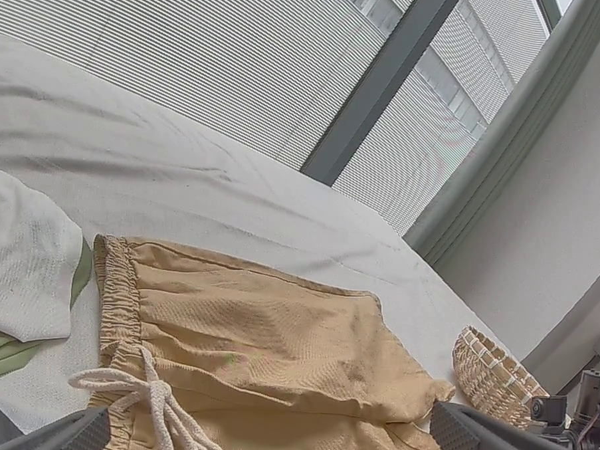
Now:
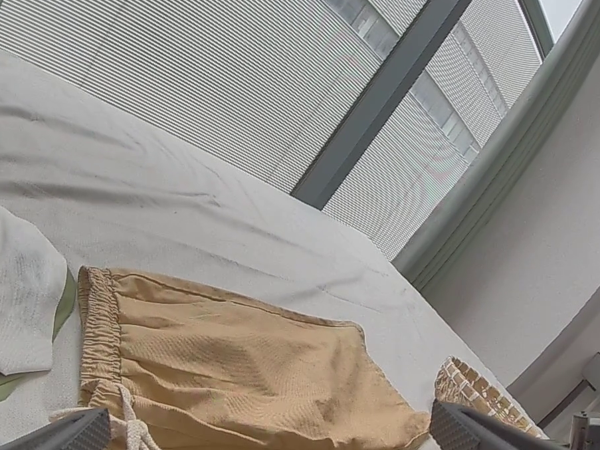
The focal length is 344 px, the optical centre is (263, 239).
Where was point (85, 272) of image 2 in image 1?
[101, 240]
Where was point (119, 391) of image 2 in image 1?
[141, 353]
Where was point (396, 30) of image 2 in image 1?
[399, 7]
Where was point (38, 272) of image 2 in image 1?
[54, 240]
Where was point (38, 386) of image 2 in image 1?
[57, 353]
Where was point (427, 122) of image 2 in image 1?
[434, 99]
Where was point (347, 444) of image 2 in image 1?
[372, 407]
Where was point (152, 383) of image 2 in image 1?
[174, 346]
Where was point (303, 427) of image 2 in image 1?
[328, 387]
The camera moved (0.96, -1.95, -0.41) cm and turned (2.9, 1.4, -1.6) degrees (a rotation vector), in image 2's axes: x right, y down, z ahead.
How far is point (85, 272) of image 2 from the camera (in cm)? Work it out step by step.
Same point in image 1: (101, 240)
Lens distortion: too large to triangulate
Depth ≈ 31.1 cm
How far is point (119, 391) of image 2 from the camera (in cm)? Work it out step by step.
Same point in image 1: (141, 353)
Lens distortion: too large to triangulate
Depth ≈ 21.0 cm
